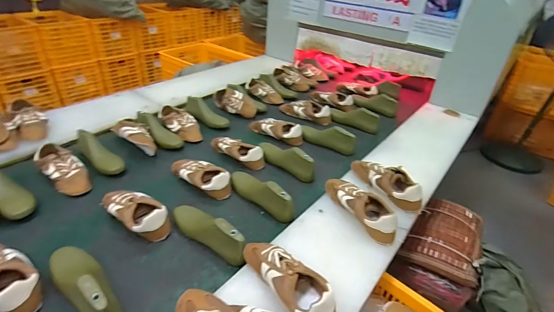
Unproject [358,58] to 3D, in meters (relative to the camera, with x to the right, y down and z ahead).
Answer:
(0.452, -0.542, 1.735)

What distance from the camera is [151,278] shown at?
2.348 ft

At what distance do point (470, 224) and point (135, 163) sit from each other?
116.3cm

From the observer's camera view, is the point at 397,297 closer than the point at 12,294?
No

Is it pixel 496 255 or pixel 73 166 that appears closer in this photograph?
pixel 73 166

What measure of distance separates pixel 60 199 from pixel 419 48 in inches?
63.39

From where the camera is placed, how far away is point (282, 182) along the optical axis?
1053mm

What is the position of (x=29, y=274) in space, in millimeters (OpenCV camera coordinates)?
(-521, 250, 660)

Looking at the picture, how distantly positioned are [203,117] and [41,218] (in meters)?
0.653

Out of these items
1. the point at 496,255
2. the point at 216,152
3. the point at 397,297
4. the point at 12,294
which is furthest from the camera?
the point at 496,255

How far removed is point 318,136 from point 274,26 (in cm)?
107.1

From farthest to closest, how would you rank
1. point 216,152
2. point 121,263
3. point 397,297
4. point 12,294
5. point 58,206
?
point 216,152
point 58,206
point 397,297
point 121,263
point 12,294

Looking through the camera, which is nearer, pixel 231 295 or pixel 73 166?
pixel 231 295

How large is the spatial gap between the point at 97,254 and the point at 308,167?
621 mm

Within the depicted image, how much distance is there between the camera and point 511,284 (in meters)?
1.461

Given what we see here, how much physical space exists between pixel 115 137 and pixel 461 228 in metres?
1.253

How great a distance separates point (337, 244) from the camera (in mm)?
777

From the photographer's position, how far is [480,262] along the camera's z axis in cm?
92.8

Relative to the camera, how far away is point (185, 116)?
1247 millimetres

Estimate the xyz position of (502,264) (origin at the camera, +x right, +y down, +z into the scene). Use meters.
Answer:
(1.123, 0.540, 1.561)

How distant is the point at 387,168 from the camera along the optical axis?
928 mm

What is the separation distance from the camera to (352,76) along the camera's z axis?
1.954 meters

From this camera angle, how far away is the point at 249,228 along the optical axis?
0.865m
